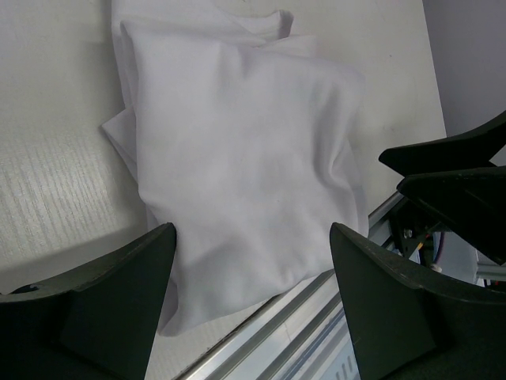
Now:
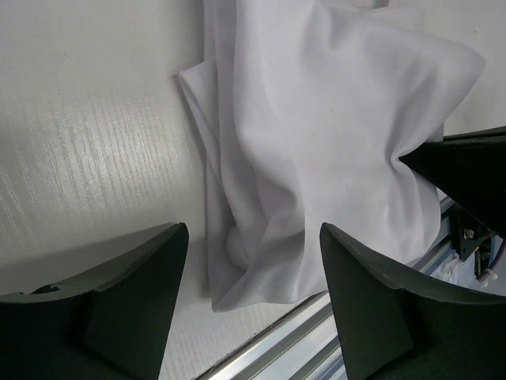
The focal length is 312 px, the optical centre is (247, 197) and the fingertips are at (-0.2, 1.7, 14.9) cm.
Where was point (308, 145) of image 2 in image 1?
[239, 168]
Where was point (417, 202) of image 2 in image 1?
[353, 206]
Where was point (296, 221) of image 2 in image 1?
[232, 240]
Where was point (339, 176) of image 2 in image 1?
[270, 194]
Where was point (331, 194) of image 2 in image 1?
[266, 209]
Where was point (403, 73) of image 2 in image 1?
[310, 95]
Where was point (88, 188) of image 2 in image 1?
[27, 227]
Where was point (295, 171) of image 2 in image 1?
[225, 197]
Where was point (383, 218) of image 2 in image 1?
[316, 225]
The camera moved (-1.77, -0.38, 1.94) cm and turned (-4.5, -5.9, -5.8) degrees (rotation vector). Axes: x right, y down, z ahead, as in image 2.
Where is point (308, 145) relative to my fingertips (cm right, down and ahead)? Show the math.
Same point in image 1: (239, 168)
Lens distortion: small
Corrected for the turn = (239, 168) rotated by (4.5, 5.9, 5.8) degrees = (275, 144)
Shift in x = 275 − 308 = -33 px
Pixels from centre = 275 − 247 = 28 px
Depth = (focal length × move right − pixels from centre × move ahead) / shift = (312 × (-1.77) − 28 × 1.94) / (-33) = (-552.24 − 54.32) / (-33) = -606.56 / (-33) = 18.4 cm
Right of the camera = (x − centre x) × depth / focal length = (308 − 247) × 18.4 / 312 = 3.6 cm
Down from the camera = (y − centre y) × depth / focal length = (145 − 197) × 18.4 / 312 = -3.1 cm
Offset = (right, down, depth) − fingertips = (3.6, -3.1, 18.4) − (-0.2, 1.7, 14.9) = (3.8, -4.8, 3.5) cm
If I closed now, would that point be between the fingertips? no
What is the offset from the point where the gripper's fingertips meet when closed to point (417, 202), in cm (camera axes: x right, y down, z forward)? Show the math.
Same point in image 1: (353, 206)
Lens distortion: small, but the point shifts too little to triangulate reliably
Estimated depth ≈ 22.7 cm
Right of the camera ≈ 12.7 cm
Down from the camera ≈ 0.3 cm
Offset = (right, down, depth) − fingertips = (12.7, 0.3, 22.7) − (-0.2, 1.7, 14.9) = (12.9, -1.4, 7.8) cm
If I closed now, would that point be between the fingertips? no
